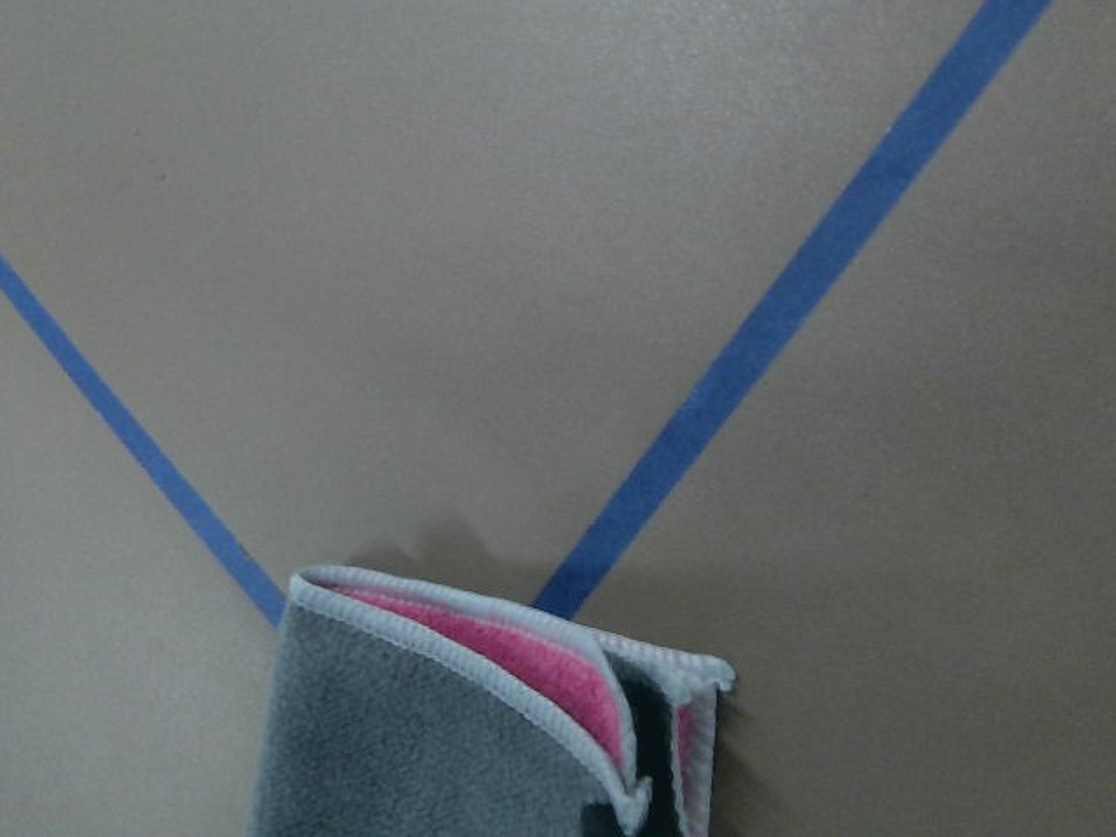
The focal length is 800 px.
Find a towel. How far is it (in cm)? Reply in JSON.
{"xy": [436, 710], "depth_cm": 18.9}
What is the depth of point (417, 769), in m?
0.194
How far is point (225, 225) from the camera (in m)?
0.246
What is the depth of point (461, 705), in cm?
18.6
